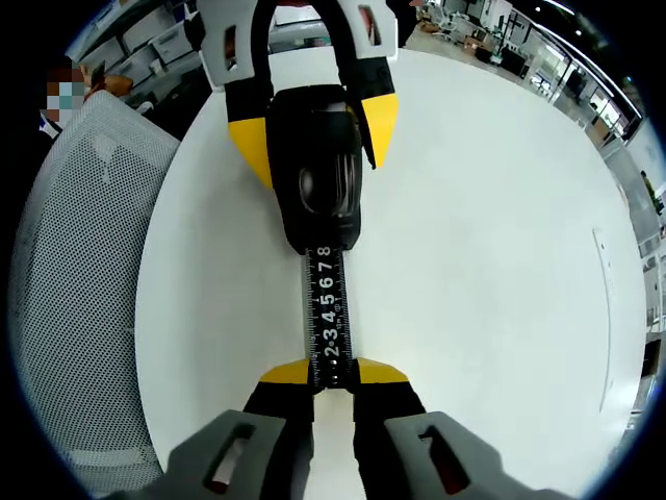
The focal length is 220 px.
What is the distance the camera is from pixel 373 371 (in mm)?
88

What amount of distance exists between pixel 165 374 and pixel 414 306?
0.200m

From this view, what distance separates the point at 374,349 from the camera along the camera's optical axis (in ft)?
0.418

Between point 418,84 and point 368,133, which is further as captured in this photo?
point 418,84

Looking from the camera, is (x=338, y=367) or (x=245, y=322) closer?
(x=338, y=367)

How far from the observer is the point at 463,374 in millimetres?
118

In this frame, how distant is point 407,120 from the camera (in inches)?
7.61

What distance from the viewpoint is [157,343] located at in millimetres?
128

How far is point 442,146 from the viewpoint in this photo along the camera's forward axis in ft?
0.592

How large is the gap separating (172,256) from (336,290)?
0.479 ft

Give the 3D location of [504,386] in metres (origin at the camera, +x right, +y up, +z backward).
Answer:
(0.131, -0.100, -0.110)

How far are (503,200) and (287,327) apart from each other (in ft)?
0.710

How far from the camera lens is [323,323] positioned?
0.112 m

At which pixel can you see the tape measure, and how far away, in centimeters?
(321, 168), 9.3 centimeters

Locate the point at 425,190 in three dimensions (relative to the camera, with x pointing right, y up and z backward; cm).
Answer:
(7.3, 5.5, -16.3)

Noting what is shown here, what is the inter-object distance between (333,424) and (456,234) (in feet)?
0.526

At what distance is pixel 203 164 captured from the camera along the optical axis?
183mm

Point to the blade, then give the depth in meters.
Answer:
[328,306], 0.114 meters
